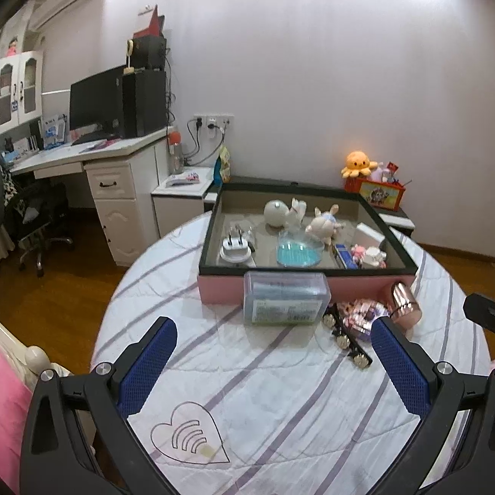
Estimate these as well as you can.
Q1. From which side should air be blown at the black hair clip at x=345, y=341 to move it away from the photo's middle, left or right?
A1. left

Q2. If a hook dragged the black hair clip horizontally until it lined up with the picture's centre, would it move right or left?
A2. left

